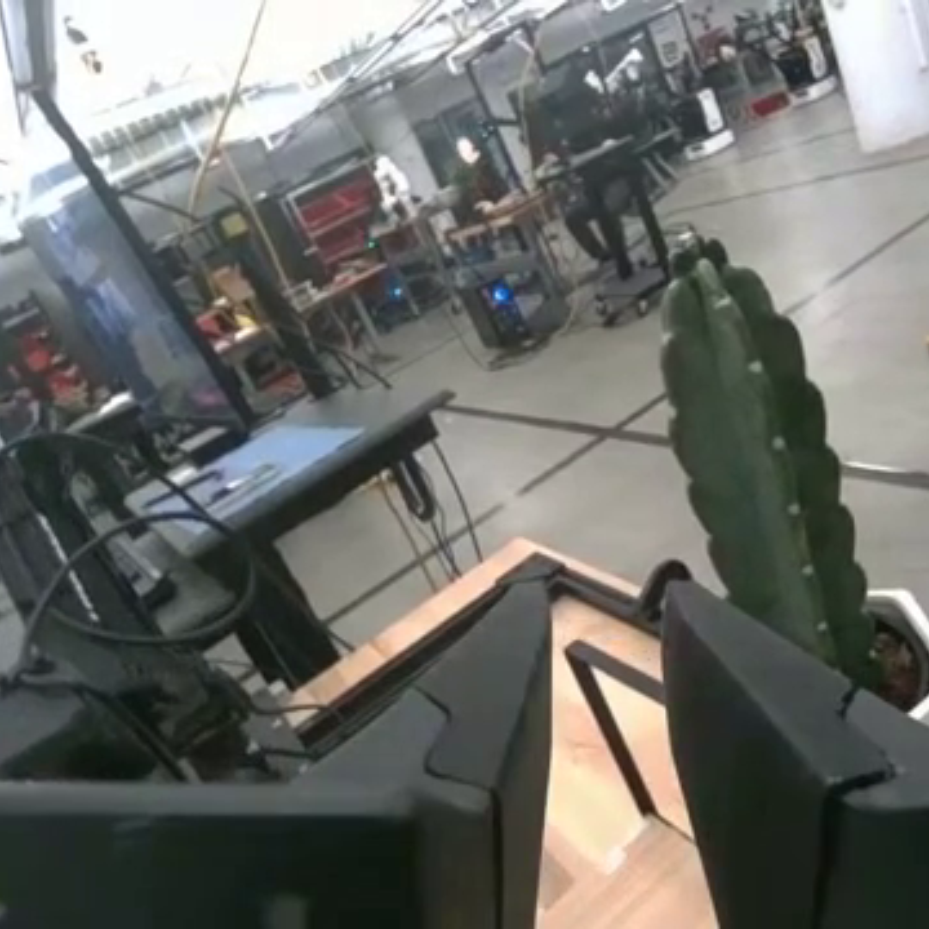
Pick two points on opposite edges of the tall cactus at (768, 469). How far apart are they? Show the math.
Physical size ≈ 6.6 cm
Endpoints: (690, 491), (832, 453)
Size in pixels = √((832 - 690)² + (491 - 453)²) = 147 px
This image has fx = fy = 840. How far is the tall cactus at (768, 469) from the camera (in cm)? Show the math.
Distance = focal length × physical size / size in pixels = 840 × 6.6 / 147 = 37.7 cm
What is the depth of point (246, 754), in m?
0.755
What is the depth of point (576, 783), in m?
0.635
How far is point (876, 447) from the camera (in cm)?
270.0
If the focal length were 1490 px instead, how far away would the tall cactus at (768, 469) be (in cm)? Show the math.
Distance = focal length × physical size / size in pixels = 1490 × 6.6 / 147 = 66.9 cm
